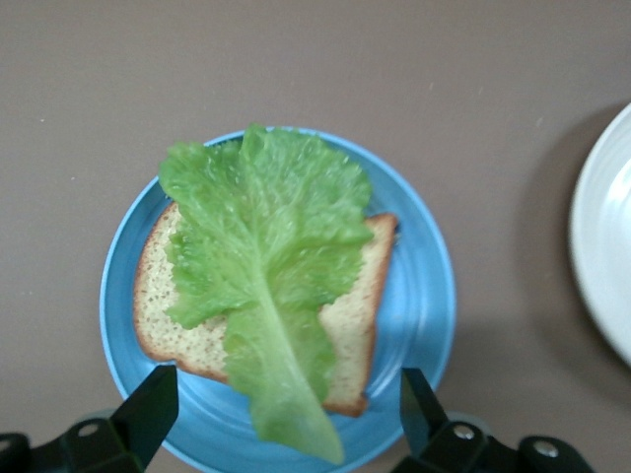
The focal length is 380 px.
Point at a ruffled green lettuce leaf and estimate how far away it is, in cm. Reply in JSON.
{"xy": [266, 245], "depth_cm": 18.5}
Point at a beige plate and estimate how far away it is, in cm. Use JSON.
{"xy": [606, 237], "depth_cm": 21.8}
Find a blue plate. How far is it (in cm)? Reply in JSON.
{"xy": [414, 296], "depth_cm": 22.6}
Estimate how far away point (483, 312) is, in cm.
23.1
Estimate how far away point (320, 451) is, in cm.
17.3
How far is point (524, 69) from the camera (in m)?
0.244
